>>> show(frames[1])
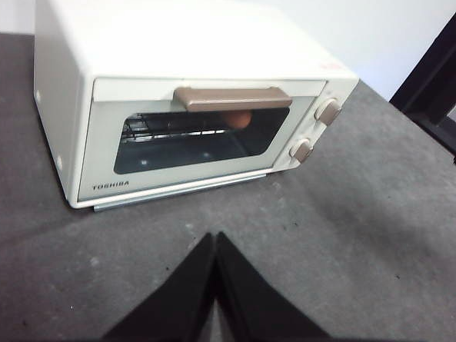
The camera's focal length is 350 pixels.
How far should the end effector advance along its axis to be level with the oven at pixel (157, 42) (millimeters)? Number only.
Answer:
257
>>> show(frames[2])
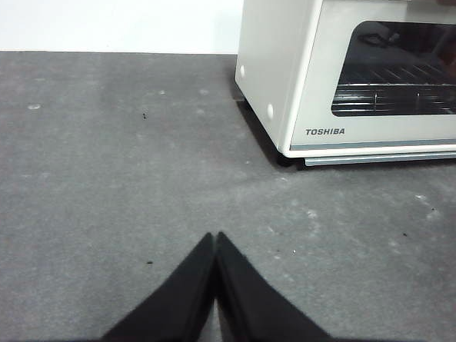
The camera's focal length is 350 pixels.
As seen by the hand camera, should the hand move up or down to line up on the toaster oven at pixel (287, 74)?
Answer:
up
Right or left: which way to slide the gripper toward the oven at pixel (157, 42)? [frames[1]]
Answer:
left
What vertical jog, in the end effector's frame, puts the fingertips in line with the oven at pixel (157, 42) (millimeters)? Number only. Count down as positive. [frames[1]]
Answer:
-57
